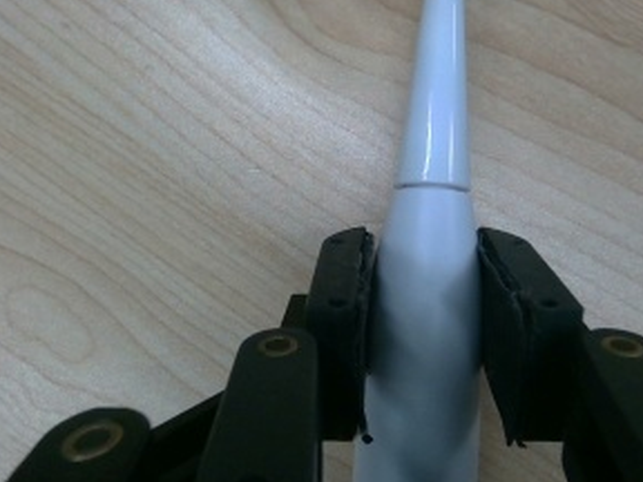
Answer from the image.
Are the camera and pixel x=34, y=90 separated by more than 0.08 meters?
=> Yep.
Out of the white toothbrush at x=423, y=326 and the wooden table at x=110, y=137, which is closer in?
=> The white toothbrush.
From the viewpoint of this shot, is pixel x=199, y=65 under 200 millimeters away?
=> Yep.
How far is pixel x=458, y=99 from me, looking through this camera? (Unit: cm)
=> 8.3 centimeters.
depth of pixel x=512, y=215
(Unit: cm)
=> 10.8 centimeters.
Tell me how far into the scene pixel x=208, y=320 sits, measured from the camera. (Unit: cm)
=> 11.8 centimeters.
